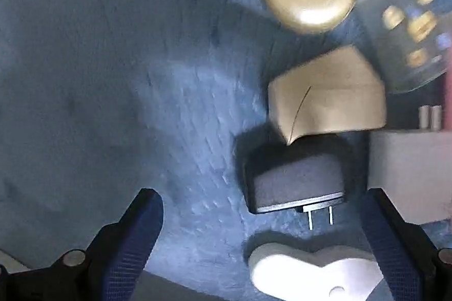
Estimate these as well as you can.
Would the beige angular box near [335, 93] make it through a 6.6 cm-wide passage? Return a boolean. true
